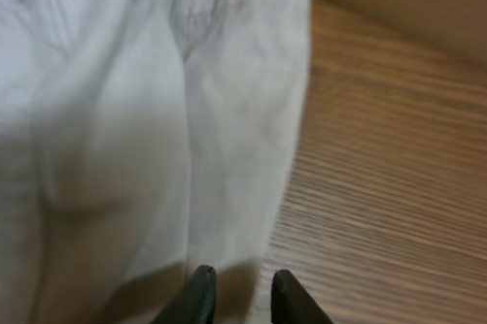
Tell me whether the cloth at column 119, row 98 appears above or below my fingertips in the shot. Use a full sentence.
In the shot, the cloth at column 119, row 98 is above the fingertips.
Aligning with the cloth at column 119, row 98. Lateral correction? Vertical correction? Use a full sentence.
Getting the TCP in line with the cloth at column 119, row 98 takes 5.8 centimeters to the left and 3.9 centimeters up.
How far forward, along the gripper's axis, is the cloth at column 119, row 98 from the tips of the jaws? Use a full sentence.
The fingertips would draw even with the cloth at column 119, row 98 after a forward move of 7.3 centimeters.
